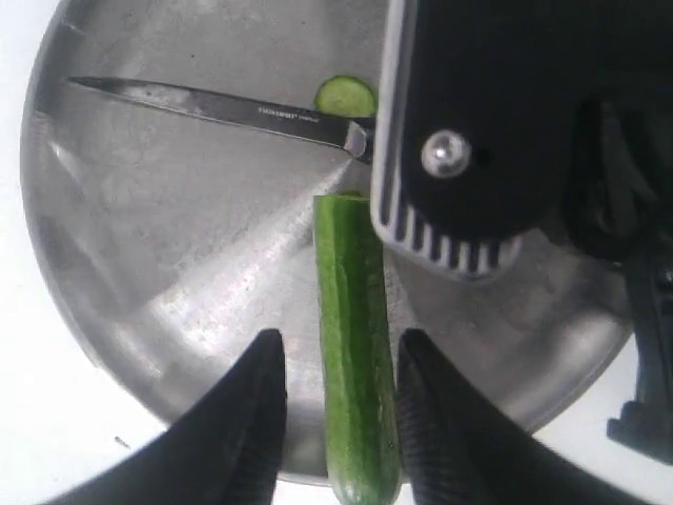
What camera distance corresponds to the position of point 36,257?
225 millimetres

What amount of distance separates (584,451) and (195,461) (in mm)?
206

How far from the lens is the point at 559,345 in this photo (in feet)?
0.708

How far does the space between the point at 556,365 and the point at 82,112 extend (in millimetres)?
223

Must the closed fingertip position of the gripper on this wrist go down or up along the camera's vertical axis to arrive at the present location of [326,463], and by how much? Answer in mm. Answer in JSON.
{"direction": "down", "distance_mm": 61}

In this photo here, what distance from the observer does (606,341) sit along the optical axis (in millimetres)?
210

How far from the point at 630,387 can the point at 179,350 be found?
19.1 cm

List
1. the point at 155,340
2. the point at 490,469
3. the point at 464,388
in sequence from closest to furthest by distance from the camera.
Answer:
the point at 490,469
the point at 464,388
the point at 155,340

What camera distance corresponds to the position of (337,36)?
223 millimetres

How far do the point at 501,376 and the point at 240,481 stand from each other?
6.76 inches

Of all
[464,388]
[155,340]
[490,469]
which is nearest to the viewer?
[490,469]

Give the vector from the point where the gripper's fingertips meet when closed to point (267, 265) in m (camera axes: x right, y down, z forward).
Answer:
(-0.030, -0.016, 0.099)

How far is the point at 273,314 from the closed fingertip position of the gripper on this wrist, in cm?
10.3

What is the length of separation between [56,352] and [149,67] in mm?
128

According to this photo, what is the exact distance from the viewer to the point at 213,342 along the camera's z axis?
218mm

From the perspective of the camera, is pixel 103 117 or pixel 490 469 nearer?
pixel 490 469

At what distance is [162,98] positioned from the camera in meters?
0.220

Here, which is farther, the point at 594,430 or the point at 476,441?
the point at 594,430

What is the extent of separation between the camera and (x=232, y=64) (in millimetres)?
223

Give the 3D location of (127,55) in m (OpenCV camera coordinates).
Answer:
(-0.088, -0.074, 0.222)

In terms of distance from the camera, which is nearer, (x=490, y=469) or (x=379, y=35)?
(x=490, y=469)

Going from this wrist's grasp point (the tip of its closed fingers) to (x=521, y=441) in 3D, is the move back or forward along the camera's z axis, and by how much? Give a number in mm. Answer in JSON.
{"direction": "back", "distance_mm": 45}

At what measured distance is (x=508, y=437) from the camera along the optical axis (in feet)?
0.246

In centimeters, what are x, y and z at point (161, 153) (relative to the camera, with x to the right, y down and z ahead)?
(-7.4, -3.3, 22.3)

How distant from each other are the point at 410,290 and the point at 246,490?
154 millimetres

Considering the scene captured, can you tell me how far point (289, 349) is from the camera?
219 mm

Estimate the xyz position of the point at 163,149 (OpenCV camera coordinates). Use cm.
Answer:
(-7.4, -3.4, 22.3)
